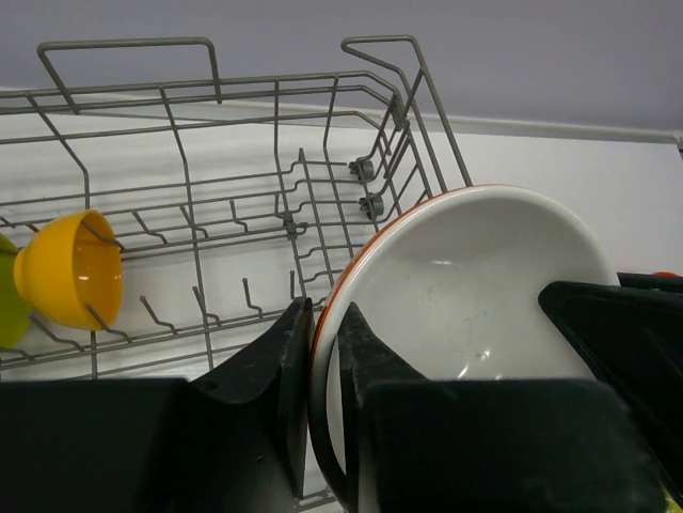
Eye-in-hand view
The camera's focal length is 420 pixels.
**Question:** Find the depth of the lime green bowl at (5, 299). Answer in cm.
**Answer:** 38.6 cm

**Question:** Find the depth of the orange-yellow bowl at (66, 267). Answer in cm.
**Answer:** 33.0 cm

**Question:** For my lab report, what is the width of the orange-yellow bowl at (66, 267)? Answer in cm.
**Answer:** 9.7 cm

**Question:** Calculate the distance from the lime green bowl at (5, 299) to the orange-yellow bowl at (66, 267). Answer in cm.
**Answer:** 11.5 cm

